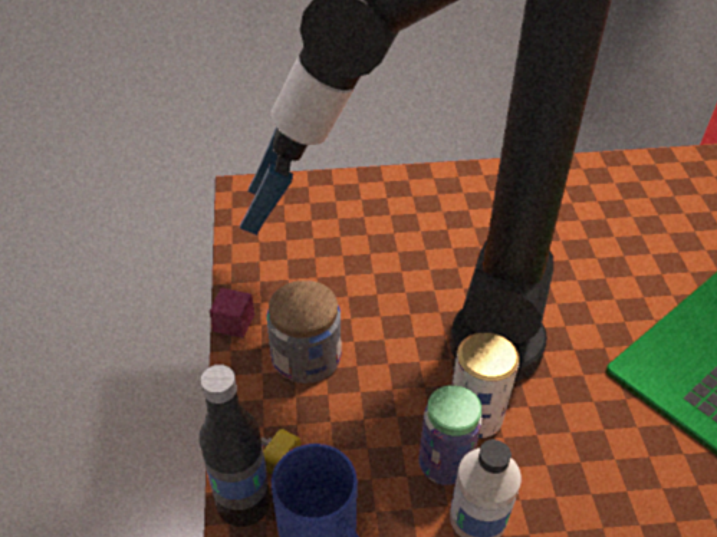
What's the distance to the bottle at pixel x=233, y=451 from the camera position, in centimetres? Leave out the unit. 72.6
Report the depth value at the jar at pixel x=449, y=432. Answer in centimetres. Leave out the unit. 79.1
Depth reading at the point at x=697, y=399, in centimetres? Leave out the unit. 93.8
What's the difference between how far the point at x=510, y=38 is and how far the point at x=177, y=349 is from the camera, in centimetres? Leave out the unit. 97.6
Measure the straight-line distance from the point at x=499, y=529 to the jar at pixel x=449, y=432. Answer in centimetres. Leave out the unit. 11.6
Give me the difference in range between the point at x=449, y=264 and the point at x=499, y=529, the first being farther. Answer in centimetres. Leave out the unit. 30.9
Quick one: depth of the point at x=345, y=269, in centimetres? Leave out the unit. 110.3
